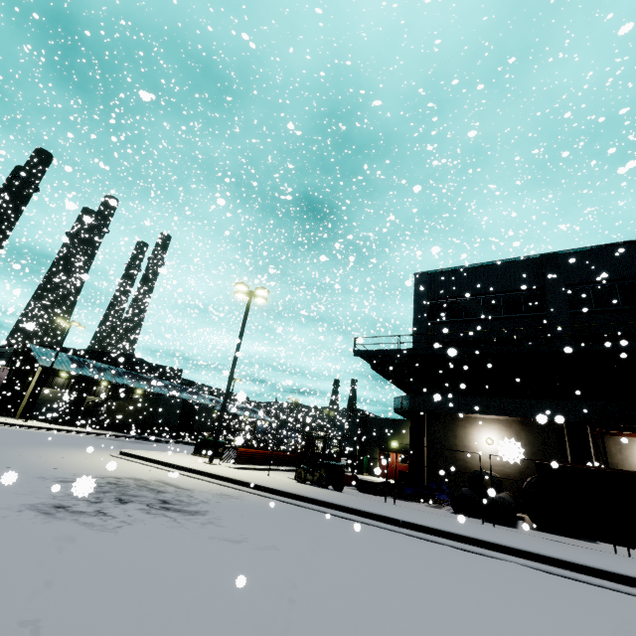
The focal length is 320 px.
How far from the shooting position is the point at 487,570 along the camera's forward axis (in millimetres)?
6305

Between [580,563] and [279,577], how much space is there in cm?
683

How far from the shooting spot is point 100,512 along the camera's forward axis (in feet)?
21.0

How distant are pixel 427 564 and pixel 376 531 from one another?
235 centimetres

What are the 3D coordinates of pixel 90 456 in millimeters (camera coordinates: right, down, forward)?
(-10387, 6342, 14547)

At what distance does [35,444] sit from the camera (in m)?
15.9

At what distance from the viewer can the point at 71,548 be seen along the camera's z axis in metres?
4.52

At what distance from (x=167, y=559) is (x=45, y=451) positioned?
1379 centimetres

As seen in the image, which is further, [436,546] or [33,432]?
[33,432]

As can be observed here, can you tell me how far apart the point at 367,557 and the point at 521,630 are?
2.62 m

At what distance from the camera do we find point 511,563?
7.07 m

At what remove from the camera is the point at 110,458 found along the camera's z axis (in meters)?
14.9

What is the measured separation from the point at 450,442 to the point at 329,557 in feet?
51.8

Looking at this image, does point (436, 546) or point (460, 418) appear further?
point (460, 418)

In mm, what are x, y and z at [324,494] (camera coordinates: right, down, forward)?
(235, 6409, 11555)

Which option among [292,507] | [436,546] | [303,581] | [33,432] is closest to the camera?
[303,581]

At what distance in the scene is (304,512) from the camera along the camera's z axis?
9.30 m

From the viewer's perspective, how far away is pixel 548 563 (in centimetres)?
710

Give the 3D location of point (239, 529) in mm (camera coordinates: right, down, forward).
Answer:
(-1629, 4410, 6641)

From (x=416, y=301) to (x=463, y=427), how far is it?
9.11 metres

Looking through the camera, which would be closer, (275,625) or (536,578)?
(275,625)

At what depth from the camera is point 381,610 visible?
400cm

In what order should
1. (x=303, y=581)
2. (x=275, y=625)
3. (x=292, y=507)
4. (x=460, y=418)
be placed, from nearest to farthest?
1. (x=275, y=625)
2. (x=303, y=581)
3. (x=292, y=507)
4. (x=460, y=418)
